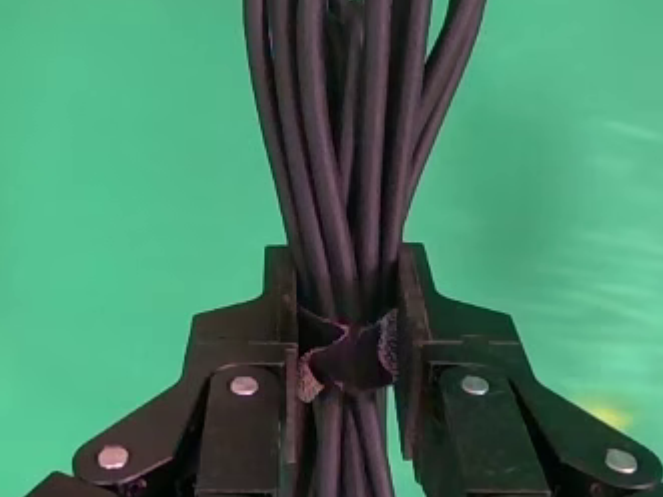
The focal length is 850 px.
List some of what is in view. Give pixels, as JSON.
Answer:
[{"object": "data cable", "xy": [375, 129]}]

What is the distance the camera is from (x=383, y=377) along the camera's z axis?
15.0 centimetres

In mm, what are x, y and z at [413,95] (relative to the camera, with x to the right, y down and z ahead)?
(13, -25, 140)

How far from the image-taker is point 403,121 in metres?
0.141

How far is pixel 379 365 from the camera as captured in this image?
149mm

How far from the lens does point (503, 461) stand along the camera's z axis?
4.10 inches

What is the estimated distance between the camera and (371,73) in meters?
0.138

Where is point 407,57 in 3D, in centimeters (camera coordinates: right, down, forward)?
(1.2, -3.1, 13.9)

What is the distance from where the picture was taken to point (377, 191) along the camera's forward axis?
145 millimetres

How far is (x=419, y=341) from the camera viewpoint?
0.431ft

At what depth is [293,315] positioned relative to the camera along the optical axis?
5.58 inches
